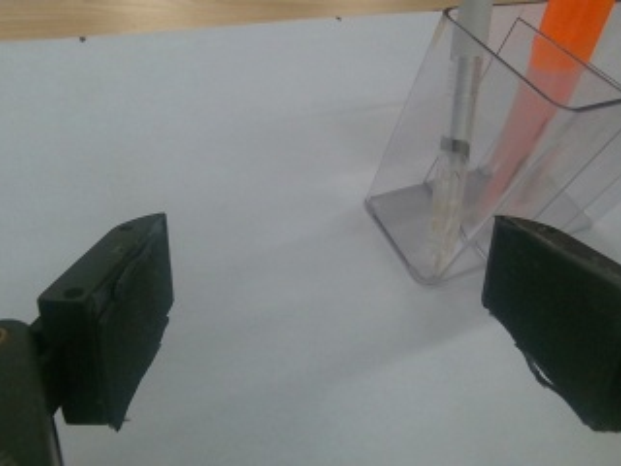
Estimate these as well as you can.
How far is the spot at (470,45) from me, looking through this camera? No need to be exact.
14 cm
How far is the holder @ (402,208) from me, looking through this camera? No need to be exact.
22 cm
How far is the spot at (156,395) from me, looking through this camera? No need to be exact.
15 cm
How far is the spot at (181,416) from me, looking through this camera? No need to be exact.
15 cm
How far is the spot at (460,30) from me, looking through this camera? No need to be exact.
14 cm
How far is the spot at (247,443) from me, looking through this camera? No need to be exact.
15 cm
